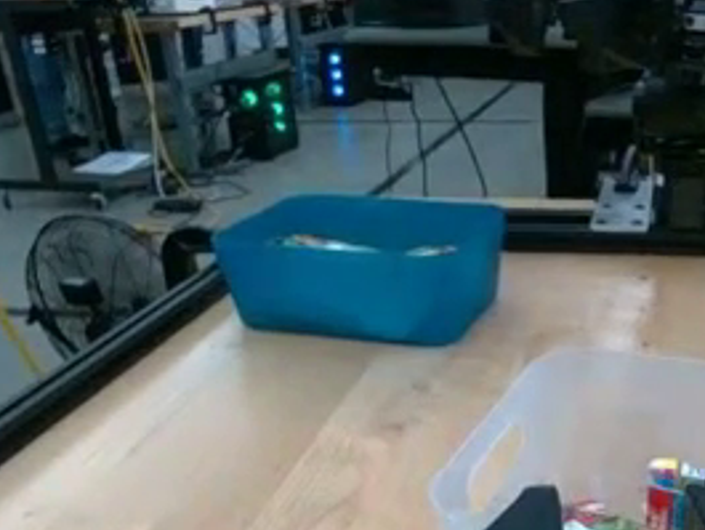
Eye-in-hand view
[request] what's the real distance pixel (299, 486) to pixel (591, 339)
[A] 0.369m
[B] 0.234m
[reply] B
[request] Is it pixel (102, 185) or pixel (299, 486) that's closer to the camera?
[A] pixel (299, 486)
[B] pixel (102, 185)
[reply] A
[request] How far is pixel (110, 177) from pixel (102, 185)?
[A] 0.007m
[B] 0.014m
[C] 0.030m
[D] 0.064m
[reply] D
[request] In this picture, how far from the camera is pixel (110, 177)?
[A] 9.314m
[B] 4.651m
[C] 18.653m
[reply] B
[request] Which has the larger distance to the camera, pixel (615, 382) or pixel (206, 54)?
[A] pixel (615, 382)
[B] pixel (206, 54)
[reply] B
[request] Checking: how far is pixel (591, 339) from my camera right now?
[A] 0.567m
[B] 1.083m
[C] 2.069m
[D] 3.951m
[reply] A
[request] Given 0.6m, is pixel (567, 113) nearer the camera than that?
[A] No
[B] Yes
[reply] A
